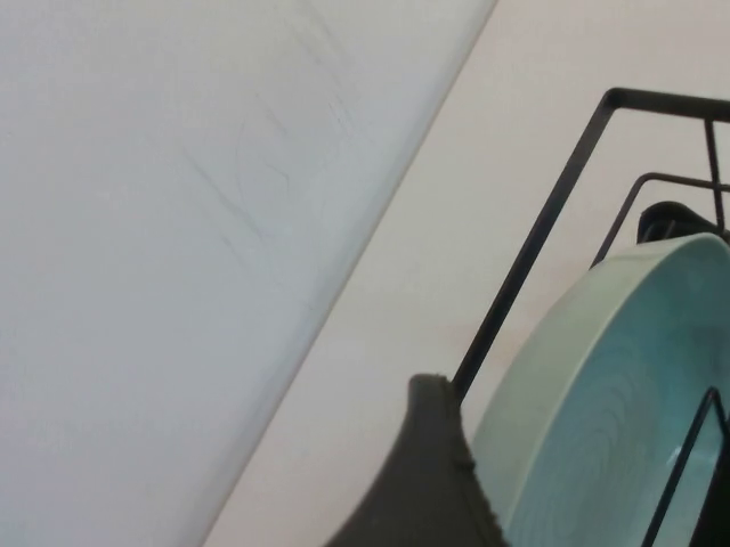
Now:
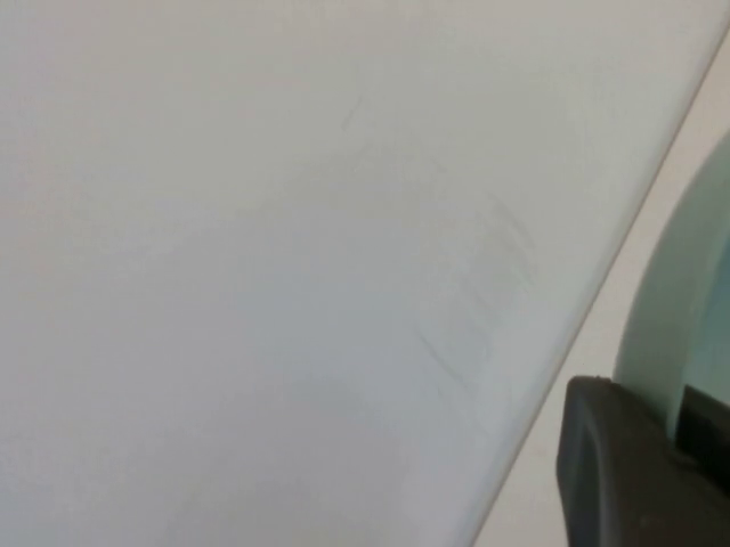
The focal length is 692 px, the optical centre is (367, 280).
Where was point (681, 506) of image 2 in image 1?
on the gripper
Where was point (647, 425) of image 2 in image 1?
on the gripper
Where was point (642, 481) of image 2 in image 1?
on the gripper
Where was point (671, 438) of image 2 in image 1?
on the gripper
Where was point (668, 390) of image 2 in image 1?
on the gripper
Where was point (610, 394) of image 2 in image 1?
on the gripper
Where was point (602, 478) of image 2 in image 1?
on the gripper
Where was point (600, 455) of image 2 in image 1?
on the gripper
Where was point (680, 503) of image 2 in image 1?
on the gripper
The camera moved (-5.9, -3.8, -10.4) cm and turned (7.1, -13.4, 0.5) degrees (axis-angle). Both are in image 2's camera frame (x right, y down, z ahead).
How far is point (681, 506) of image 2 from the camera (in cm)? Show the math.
Same point in image 1: it moves with the camera, so can't triangulate
Depth ≈ 7.4 cm
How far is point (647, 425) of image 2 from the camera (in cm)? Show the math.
Same point in image 1: it moves with the camera, so can't triangulate
Depth ≈ 9.5 cm
